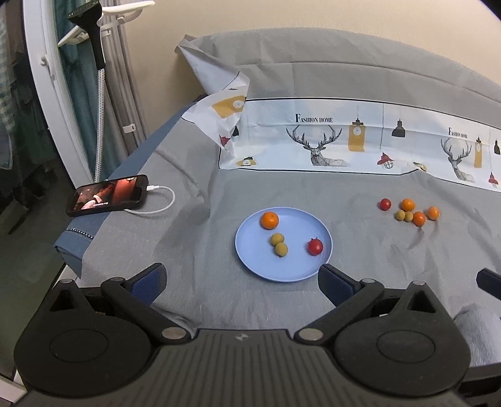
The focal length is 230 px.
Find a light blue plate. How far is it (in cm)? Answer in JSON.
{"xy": [298, 226], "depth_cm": 50.3}
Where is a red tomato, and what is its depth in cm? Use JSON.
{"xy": [315, 246], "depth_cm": 44.1}
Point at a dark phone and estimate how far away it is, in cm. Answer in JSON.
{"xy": [121, 194], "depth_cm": 35.7}
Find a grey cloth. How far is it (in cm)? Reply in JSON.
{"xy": [211, 290], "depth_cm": 40.5}
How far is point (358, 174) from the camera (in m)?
0.647
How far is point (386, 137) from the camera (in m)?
0.680
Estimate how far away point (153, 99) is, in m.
0.951
